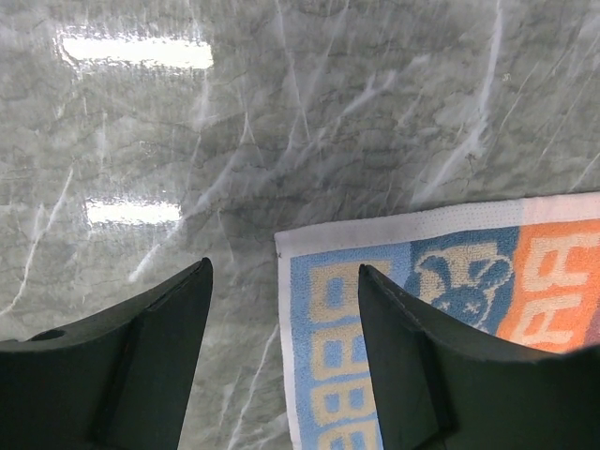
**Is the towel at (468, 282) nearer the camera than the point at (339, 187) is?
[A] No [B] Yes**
A

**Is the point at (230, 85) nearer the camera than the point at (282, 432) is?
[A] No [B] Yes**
B

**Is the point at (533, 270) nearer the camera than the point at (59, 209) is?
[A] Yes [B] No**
B

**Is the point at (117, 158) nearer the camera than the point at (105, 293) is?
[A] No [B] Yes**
B

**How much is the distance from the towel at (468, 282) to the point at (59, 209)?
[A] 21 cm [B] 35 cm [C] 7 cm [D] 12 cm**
A

